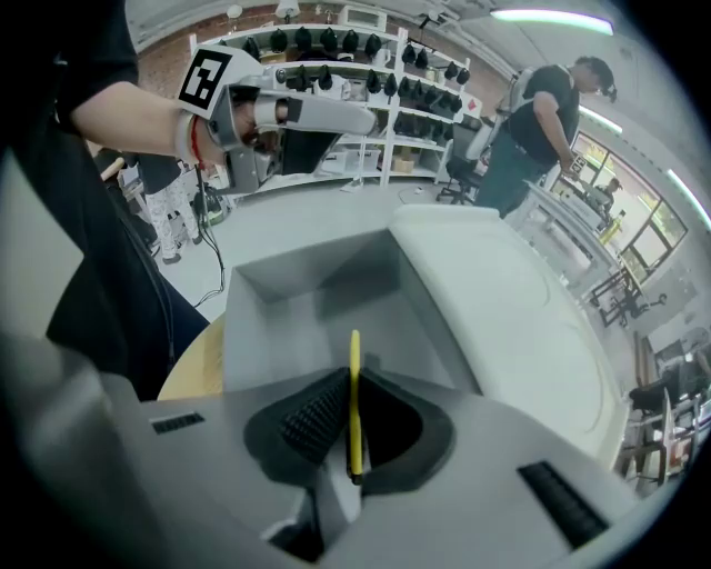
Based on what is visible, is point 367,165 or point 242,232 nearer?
point 242,232

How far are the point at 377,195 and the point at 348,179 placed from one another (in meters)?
0.64

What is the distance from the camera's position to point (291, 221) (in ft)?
5.73

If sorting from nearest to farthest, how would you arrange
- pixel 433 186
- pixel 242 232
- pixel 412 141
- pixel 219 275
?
pixel 219 275 → pixel 242 232 → pixel 412 141 → pixel 433 186

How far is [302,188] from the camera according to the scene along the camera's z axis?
2.19 m

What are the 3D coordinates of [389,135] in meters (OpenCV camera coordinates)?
(0.420, -1.948, 1.720)

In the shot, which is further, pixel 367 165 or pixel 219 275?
pixel 367 165

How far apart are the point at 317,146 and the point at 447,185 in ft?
11.34

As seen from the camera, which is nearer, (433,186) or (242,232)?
(242,232)

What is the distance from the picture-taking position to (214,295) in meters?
1.22

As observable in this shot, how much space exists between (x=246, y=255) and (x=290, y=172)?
1.61 m

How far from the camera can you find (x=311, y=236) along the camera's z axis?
162.5 cm

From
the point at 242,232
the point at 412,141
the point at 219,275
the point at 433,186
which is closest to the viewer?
the point at 219,275

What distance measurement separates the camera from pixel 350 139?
63.42 inches

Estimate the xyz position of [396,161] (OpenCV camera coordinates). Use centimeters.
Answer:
(58.0, -183.6, 212.6)

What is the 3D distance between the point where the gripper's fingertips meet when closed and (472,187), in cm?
251.0

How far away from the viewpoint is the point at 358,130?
0.437ft

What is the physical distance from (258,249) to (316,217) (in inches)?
28.63

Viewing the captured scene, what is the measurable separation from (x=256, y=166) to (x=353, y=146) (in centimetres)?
237.1

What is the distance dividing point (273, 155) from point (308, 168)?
5.4 centimetres

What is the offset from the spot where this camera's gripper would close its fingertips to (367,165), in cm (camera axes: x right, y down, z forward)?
(14.4, -168.1, 187.6)

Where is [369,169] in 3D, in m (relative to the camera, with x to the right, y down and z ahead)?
(0.172, -1.609, 2.054)

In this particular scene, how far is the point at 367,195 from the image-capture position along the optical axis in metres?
2.13

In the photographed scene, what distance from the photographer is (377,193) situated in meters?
2.17

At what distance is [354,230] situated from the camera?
1.70 m

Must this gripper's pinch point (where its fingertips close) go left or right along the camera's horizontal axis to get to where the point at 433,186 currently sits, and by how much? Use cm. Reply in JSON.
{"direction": "right", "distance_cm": 134.5}
